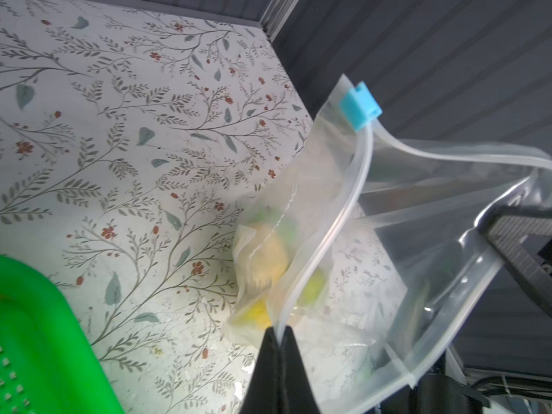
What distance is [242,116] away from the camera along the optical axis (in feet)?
1.438

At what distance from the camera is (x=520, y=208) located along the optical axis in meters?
0.119

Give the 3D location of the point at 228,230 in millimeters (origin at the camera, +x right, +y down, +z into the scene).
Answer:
(-70, 33, 348)

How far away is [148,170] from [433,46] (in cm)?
53.3

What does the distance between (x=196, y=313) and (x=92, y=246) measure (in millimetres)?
134

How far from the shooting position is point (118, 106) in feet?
1.023

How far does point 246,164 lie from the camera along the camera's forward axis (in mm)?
408

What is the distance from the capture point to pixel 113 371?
22.7 cm

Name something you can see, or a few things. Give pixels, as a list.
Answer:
- thin clear zipper strip (343, 215)

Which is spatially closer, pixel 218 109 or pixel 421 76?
pixel 218 109

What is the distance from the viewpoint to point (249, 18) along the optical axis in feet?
1.914

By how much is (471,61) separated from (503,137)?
0.455 feet

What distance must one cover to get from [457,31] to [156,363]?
64.7cm

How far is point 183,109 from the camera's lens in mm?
369

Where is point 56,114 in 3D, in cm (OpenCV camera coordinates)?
(-25.3, -9.9, 26.8)

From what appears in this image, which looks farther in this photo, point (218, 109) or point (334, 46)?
point (334, 46)

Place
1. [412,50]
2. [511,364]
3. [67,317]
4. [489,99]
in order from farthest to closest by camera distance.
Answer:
[511,364] → [412,50] → [489,99] → [67,317]

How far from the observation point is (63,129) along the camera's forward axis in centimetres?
26.8
